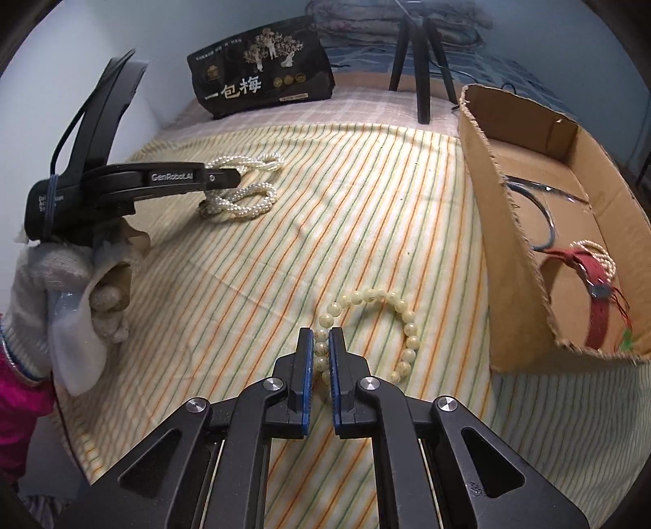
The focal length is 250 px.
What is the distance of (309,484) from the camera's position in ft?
0.315

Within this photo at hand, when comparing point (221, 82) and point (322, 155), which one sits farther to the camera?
point (221, 82)

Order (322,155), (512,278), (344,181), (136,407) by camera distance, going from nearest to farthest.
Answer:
(512,278)
(136,407)
(344,181)
(322,155)

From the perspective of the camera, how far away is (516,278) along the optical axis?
85 mm

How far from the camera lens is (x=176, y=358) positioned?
0.485ft

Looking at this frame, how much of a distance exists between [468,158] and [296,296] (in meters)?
0.180

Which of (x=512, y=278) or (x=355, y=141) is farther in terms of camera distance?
(x=355, y=141)

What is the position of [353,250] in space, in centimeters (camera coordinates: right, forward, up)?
(2.2, 16.4, 1.3)

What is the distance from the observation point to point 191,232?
8.24 inches

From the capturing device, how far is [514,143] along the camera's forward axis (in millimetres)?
195

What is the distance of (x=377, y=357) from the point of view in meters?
0.126

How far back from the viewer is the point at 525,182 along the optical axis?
162 mm

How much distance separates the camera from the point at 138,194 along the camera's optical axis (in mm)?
100

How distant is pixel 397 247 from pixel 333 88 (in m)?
0.358

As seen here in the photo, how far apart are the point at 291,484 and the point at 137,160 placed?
534mm

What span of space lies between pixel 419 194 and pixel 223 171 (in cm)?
16.2

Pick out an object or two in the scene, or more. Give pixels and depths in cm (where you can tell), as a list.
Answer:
- striped cloth [365, 204]: 18.6 cm
- cream bead bracelet [390, 321]

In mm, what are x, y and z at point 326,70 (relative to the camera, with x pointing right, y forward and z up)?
(8, 289, 301)
